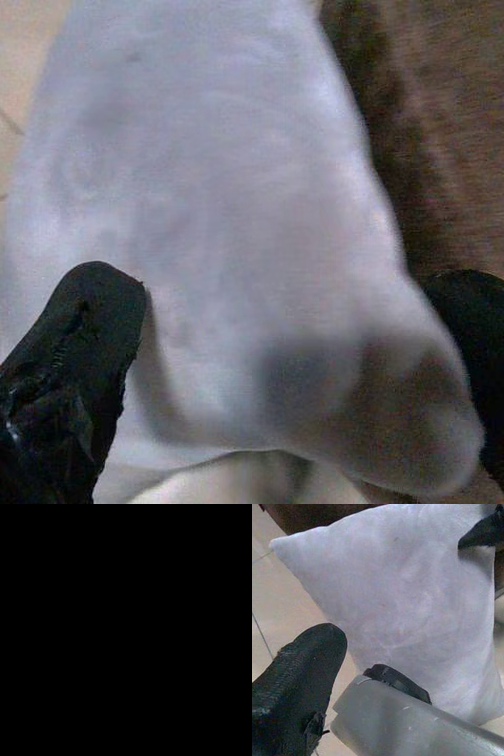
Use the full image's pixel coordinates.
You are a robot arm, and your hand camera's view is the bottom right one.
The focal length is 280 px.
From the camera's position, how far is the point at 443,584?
310 millimetres

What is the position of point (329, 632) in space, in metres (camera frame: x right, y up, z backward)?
(-0.015, -0.001, -0.091)

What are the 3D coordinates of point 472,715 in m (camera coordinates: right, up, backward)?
(0.161, -0.145, -0.458)

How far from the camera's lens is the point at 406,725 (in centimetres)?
20.7

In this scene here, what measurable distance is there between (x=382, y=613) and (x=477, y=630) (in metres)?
0.130

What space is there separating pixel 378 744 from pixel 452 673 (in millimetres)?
202

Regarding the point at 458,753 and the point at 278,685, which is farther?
the point at 458,753

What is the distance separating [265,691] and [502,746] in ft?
0.486

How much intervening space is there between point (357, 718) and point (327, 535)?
7.92 inches

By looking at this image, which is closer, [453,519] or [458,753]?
[458,753]

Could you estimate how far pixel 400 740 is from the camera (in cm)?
20.3

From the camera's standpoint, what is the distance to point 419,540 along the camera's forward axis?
0.290 metres

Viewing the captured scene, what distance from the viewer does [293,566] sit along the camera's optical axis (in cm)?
35.3

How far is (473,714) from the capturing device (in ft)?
1.498

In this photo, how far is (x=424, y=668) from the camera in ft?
1.224

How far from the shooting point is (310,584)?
0.351m

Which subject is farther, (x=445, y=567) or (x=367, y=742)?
(x=445, y=567)
